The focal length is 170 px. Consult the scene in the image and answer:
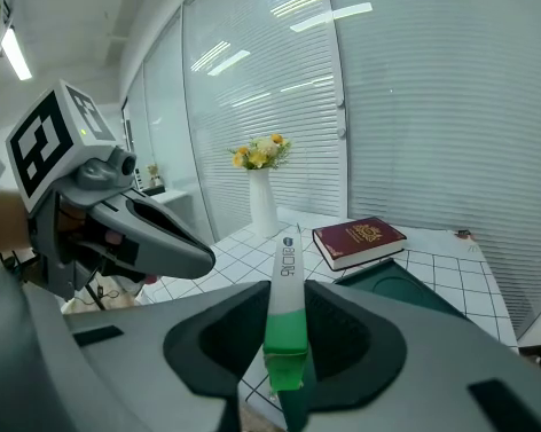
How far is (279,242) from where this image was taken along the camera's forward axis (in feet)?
0.480

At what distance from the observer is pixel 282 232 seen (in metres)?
0.622

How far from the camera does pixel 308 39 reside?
17.88 inches

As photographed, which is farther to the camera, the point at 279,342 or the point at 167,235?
the point at 167,235

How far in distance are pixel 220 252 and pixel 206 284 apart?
5.60 inches

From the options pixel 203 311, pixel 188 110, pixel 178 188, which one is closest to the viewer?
pixel 203 311

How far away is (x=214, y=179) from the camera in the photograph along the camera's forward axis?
118.0 cm

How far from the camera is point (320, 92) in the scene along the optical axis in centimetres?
53.0

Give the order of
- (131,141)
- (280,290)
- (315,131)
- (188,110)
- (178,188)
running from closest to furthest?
(280,290) → (315,131) → (188,110) → (178,188) → (131,141)

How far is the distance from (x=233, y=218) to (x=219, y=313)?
1.172 m

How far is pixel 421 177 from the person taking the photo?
1.443ft

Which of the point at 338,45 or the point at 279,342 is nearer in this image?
the point at 279,342

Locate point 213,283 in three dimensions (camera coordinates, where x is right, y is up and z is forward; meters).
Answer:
(-0.143, -0.171, 0.422)

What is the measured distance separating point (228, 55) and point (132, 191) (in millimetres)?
1000

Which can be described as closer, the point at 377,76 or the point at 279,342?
the point at 279,342

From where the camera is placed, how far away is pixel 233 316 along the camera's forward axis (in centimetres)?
7.4

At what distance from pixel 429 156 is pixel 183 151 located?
1.564 metres

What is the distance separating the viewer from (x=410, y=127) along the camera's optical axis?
402 millimetres

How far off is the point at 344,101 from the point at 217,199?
1050mm

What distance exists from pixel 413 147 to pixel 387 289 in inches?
18.57

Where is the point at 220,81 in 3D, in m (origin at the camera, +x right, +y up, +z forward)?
(-0.303, 0.753, 0.806)

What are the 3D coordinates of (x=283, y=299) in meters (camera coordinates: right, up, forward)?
(0.008, -0.054, 0.107)

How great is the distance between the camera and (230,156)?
979 millimetres
